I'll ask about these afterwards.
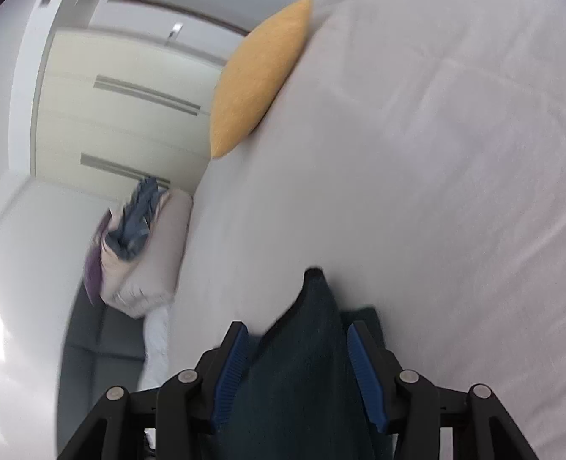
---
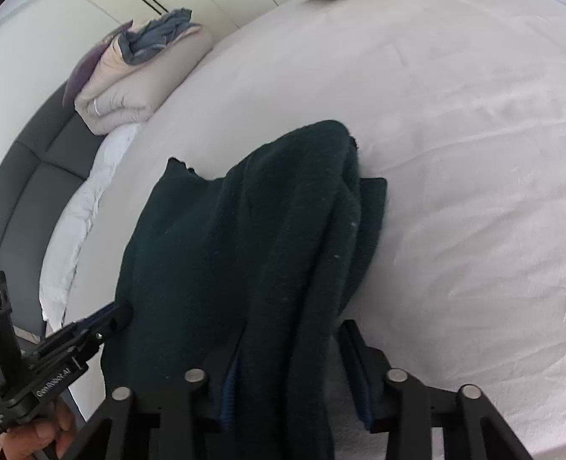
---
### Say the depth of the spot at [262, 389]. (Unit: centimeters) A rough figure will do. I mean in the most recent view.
7

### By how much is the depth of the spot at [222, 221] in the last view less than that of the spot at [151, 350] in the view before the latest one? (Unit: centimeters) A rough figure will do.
95

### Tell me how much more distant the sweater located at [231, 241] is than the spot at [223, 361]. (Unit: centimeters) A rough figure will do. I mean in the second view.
5

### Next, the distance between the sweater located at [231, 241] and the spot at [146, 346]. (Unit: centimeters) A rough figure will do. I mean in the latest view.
8

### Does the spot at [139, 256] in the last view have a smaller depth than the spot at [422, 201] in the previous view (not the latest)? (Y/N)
N

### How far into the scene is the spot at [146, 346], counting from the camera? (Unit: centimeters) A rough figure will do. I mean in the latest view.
13

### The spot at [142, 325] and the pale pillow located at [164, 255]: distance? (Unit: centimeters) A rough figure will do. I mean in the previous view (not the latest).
63

